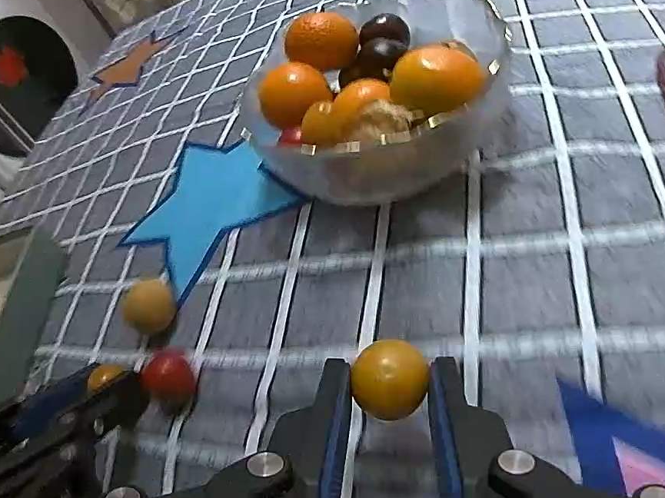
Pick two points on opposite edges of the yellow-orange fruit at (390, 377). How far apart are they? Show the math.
Actual size ≈ 2.1 cm
Edges: (390, 339), (390, 421)
Apparent size = 421 - 339 = 82 px
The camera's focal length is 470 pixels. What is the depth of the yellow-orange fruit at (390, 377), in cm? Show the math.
Depth = focal length · actual size / apparent size = 470 · 2.1 / 82 = 12.0 cm
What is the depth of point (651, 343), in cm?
13.5
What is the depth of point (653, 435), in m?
0.119
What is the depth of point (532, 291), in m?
0.160
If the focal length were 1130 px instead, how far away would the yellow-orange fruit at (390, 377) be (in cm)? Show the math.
Depth = focal length · actual size / apparent size = 1130 · 2.1 / 82 = 28.9 cm
